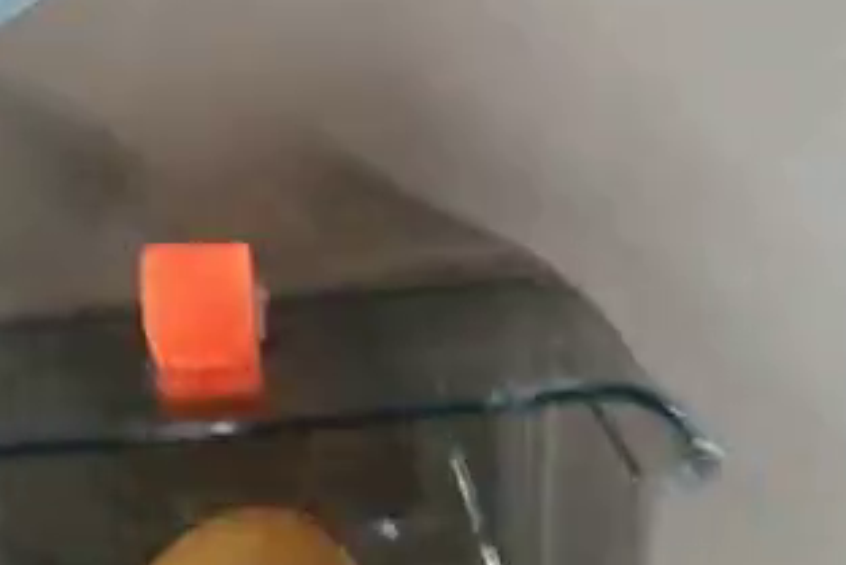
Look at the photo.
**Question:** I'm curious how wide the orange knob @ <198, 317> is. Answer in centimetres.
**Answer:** 1.6 cm

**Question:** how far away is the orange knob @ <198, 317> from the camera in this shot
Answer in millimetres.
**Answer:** 140 mm

